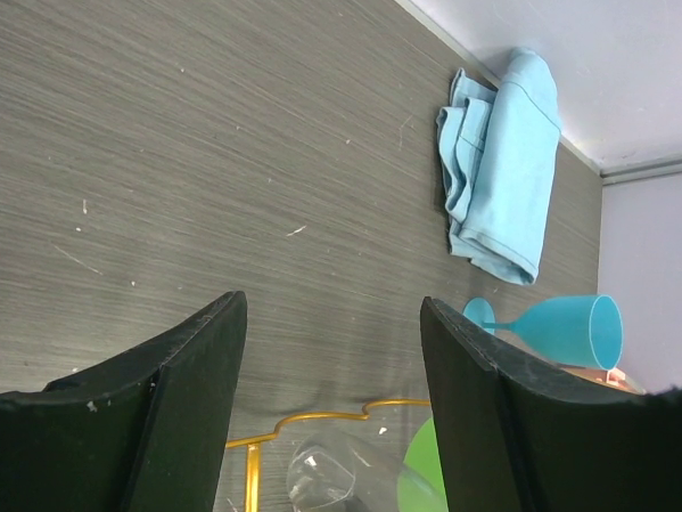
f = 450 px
**Question:** which is nearer, the folded light blue cloth located at (500,165) or the surface at (248,202)
**Answer:** The surface at (248,202)

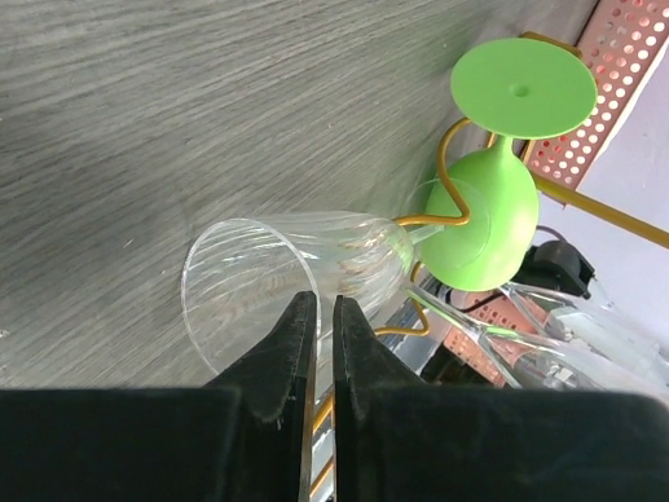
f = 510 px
**Question:** which is nearer, the surface at (386,158) or the surface at (101,196)
**Answer:** The surface at (101,196)

